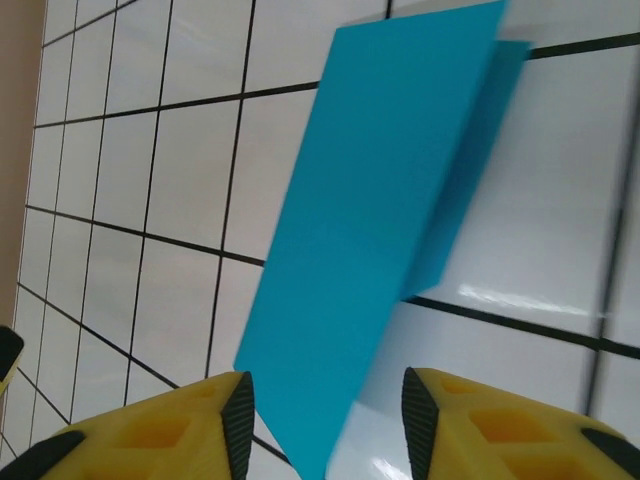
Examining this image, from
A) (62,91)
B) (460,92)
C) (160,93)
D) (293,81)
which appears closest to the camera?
(460,92)

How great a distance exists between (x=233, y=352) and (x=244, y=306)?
1.18 inches

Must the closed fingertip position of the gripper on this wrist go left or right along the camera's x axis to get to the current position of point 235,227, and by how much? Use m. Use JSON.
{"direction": "left", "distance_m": 0.054}

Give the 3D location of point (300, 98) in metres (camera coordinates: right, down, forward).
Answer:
(-0.011, -0.080, 0.216)

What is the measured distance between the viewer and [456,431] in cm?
6.2

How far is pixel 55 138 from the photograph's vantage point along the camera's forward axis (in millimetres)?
449

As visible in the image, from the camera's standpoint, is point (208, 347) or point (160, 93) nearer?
point (208, 347)

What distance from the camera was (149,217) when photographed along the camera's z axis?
1.015 ft

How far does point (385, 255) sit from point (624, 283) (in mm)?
77

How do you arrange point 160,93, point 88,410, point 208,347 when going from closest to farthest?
point 208,347, point 160,93, point 88,410

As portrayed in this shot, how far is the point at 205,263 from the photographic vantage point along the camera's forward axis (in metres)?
0.26

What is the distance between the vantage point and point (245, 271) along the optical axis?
23.7 centimetres

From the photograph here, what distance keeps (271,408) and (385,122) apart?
13.9 centimetres

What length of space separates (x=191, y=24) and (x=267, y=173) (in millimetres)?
148

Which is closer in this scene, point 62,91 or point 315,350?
point 315,350

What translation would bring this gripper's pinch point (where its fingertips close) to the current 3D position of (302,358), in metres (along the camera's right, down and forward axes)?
(-0.010, 0.016, 0.081)

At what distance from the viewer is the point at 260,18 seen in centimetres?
24.0

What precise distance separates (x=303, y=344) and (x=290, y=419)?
0.03 metres

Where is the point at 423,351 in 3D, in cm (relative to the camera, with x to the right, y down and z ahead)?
(4.4, 4.5, 16.6)

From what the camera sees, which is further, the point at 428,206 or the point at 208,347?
the point at 208,347

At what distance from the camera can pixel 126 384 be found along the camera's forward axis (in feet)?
1.05

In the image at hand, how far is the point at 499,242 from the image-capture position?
0.490 ft

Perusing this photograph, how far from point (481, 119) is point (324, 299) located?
0.10 meters

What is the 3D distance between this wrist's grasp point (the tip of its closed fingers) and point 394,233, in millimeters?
69

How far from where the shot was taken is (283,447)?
17.4 centimetres

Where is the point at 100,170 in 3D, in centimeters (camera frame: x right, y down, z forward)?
(-20.7, -7.0, 37.0)

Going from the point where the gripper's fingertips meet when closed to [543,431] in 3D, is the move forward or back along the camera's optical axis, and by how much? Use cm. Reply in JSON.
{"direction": "back", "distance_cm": 3.1}
